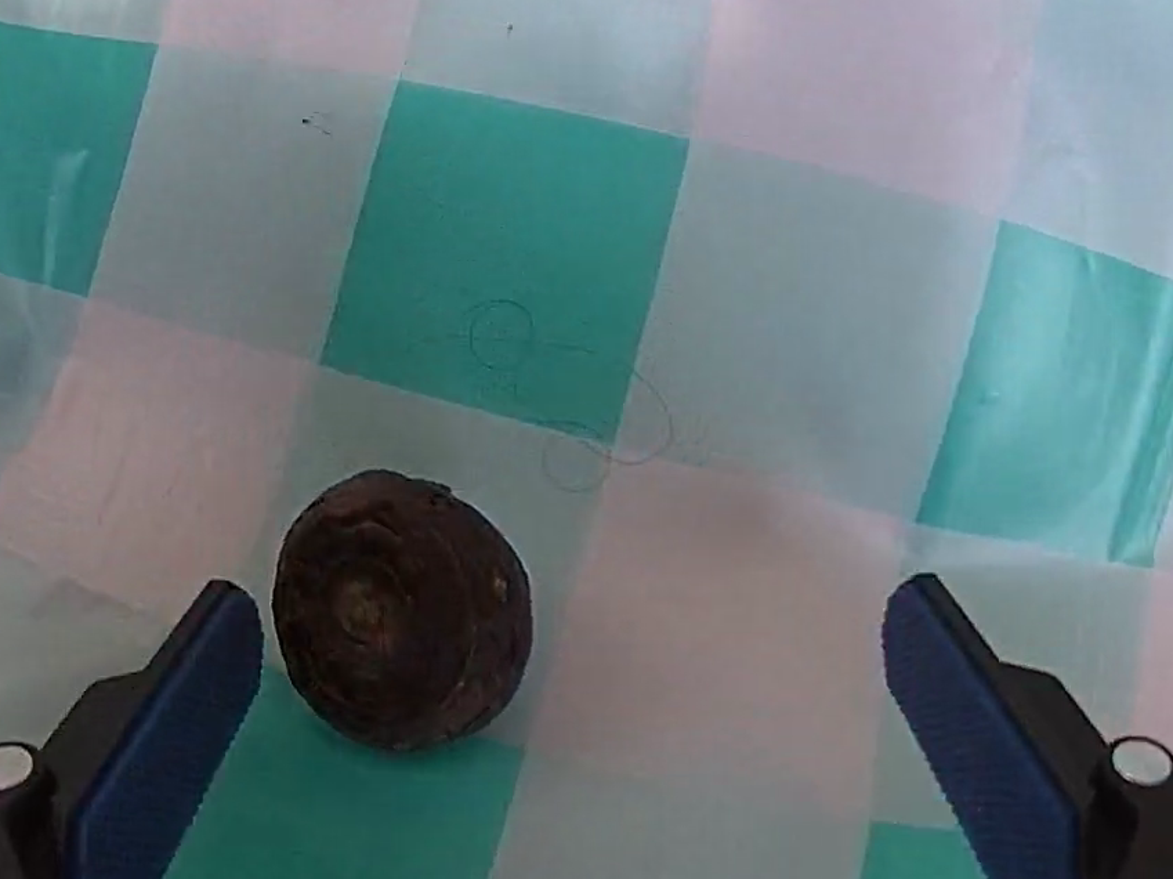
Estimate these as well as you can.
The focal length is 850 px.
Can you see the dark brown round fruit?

yes

